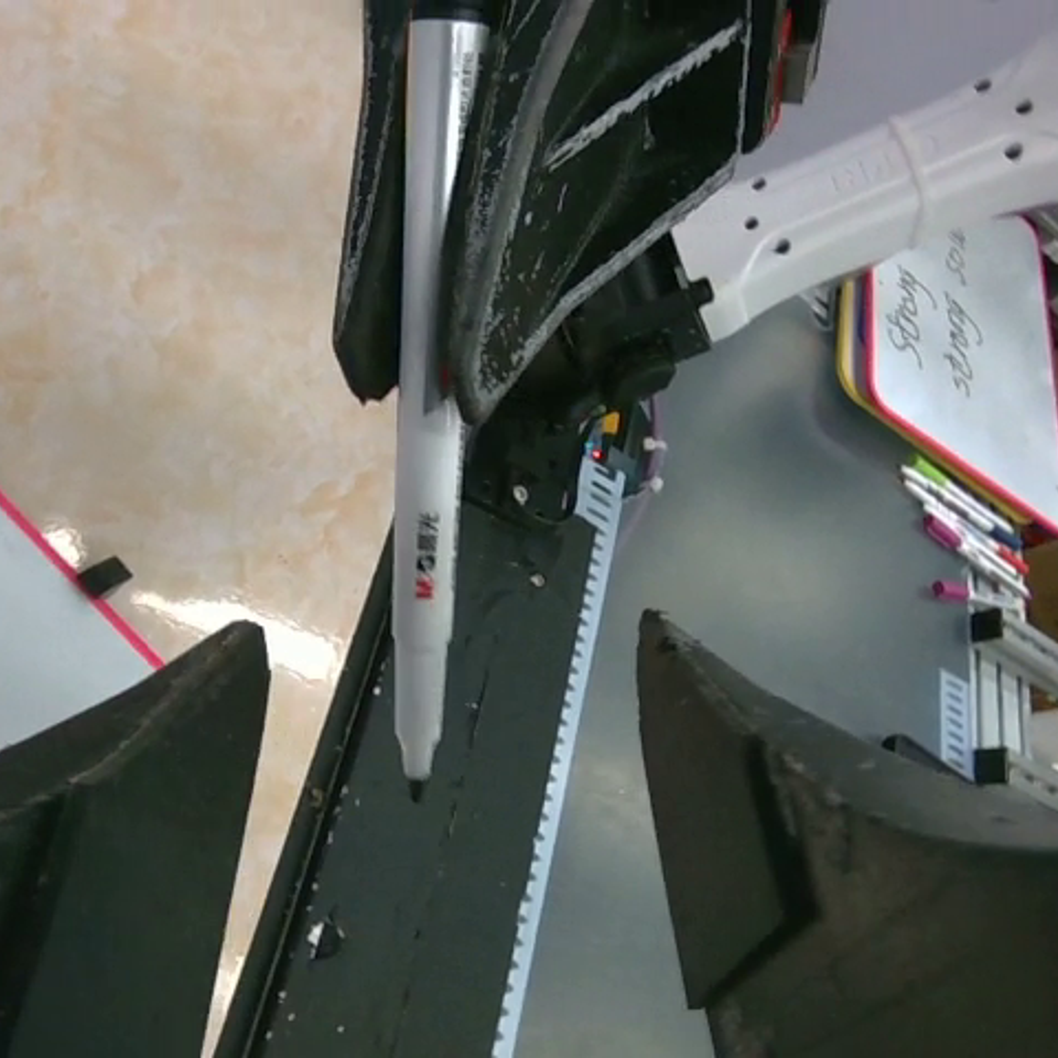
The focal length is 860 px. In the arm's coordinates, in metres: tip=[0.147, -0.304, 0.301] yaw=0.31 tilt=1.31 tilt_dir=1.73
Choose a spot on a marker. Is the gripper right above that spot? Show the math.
Marker: at (426, 444)
Spot straight below the gripper: (446, 641)
Error right in the picture ≈ -0.017 m
Error up in the picture ≈ 0.021 m
Picture right, in the arm's axes = (cos(yaw), sin(yaw)) = (cos(0.31), sin(0.31)) = (0.952, 0.305)
Picture up, in the arm's axes = (-sin(yaw), cos(yaw)) = (-0.305, 0.952)
Move = error right × picture right + error up × picture up = -0.017 × (0.952, 0.305) + 0.021 × (-0.305, 0.952) = (-0.023, 0.015) m
Target = tip + move = (0.147, -0.304) + (-0.023, 0.015) = (0.124, -0.289) m
Length of the move = √((-0.023)² + 0.015²) = 0.027 m
Lined up (within 0.02 m)? 0.027 ≥ 0.02, so no
